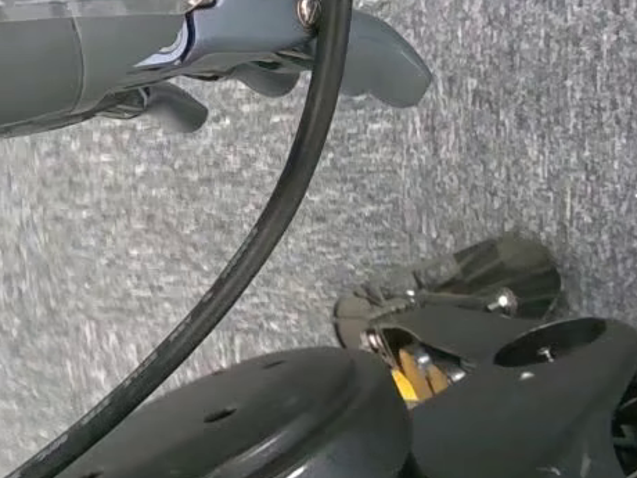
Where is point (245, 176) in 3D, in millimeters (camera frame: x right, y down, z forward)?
(-90, -76, 724)

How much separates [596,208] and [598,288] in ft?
0.26

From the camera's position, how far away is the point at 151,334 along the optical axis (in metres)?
0.81

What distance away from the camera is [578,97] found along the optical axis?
23.27 inches

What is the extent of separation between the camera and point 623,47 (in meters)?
0.57

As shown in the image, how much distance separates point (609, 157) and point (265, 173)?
14.23 inches

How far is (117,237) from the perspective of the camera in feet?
2.62

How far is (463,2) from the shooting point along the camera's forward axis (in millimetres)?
612

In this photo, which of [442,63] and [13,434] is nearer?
[442,63]

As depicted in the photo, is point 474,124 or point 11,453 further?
point 11,453

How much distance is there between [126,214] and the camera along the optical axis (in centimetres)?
78.5

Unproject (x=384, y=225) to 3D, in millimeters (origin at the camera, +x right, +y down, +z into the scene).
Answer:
(71, -15, 675)

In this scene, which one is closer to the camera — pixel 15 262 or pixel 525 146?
pixel 525 146

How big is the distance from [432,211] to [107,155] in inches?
16.85

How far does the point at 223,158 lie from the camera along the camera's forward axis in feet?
2.39

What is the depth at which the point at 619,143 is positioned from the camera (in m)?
0.58

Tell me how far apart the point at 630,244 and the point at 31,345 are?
79.9cm

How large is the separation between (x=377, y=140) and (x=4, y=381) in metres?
0.69

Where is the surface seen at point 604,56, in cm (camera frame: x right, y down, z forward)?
(26.5, -17.1, 57.8)

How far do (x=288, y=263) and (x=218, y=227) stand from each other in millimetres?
103

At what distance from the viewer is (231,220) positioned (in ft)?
2.42
